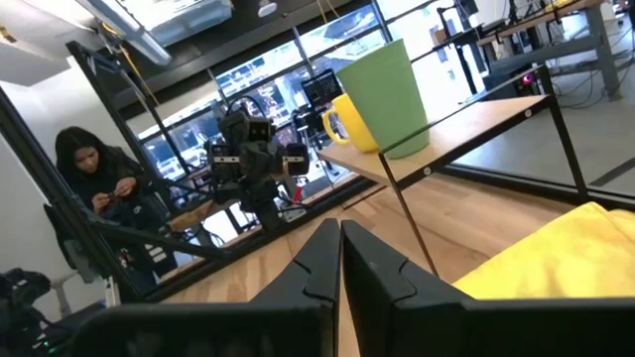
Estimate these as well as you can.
Could you tell me how far apart the spot at 285,276 and the spot at 596,106 really are? Give it in millimeters. Tell me briefly. Looks like 3665 millimetres.
Distance of the spot at 596,106 from the lens? Give it in millimeters. Tell me briefly. It's 2743 millimetres away.
Where along the depth axis is the spot at 239,122, counting from the camera? Give it in millimeters. Tell me briefly. About 619 millimetres.
